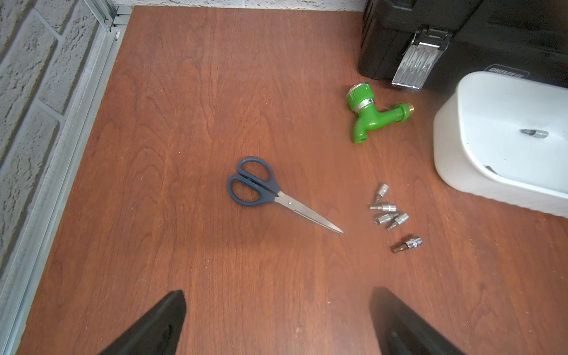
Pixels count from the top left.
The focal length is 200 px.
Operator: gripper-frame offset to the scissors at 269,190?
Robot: 1.5 centimetres left; 4.7 centimetres down; 18.0 centimetres forward
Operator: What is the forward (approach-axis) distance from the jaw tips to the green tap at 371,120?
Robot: 24.7 centimetres
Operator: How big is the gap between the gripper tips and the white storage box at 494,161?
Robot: 40.0 centimetres
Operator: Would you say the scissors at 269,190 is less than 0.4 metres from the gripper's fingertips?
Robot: yep
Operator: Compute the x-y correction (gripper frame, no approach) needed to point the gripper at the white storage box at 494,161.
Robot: 33.0 centimetres right; 2.3 centimetres down
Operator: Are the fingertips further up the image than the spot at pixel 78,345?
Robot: yep
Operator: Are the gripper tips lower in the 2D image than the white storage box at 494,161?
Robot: yep
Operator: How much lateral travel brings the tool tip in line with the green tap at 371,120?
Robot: 14.0 centimetres right
